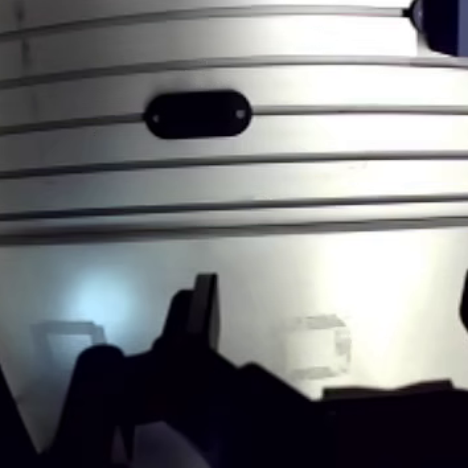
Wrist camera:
Q: Jaw opening for the black oval fixture seen at (x=187, y=115)?
A) 3 inches B) 2 inches C) 6 inches
A: B) 2 inches
Q: Could you estimate how far the black oval fixture seen at (x=187, y=115) is from the camera?
A) 19 inches B) 9 inches C) 5 inches D) 2 inches
A: A) 19 inches
Q: Please tell me how long the black oval fixture seen at (x=187, y=115) is.
A) 4 inches B) 9 inches
A: A) 4 inches
